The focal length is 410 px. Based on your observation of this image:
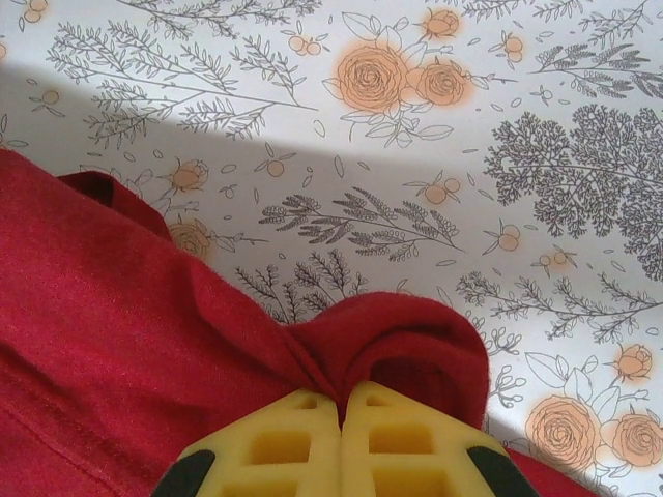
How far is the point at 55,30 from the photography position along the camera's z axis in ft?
0.75

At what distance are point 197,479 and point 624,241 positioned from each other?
0.822ft

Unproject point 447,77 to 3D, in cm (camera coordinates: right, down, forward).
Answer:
(6.6, -10.0, 23.5)

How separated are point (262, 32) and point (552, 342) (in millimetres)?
238

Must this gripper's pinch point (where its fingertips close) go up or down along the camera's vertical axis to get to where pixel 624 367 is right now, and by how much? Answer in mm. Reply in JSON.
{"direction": "down", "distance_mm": 28}

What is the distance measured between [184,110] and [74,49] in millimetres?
74

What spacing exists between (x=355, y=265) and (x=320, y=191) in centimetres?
4.5

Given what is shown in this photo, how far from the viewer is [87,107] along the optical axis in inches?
8.79

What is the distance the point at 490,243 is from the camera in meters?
0.22

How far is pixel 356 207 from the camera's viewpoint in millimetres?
221

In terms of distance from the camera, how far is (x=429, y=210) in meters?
0.22

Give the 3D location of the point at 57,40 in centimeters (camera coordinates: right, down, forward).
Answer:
(-15.8, -11.8, 22.8)

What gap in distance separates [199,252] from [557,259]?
195mm

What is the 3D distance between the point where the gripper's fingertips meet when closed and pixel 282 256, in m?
0.13

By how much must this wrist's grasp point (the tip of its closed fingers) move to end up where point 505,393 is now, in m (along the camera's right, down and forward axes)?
(0.088, 0.040, 0.116)

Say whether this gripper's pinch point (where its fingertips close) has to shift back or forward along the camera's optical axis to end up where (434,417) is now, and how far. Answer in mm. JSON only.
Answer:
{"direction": "back", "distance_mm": 21}

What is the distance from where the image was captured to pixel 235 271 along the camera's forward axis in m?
0.21

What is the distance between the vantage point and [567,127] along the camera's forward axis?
0.768 feet

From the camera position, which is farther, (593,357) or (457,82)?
(457,82)

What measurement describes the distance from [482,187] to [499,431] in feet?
0.42

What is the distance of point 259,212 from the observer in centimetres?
21.8

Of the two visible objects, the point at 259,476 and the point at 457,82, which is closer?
the point at 259,476

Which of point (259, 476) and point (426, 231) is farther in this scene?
point (426, 231)

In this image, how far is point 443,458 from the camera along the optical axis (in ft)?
0.20

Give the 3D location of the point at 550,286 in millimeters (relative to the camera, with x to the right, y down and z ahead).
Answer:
(118, 21, 219)
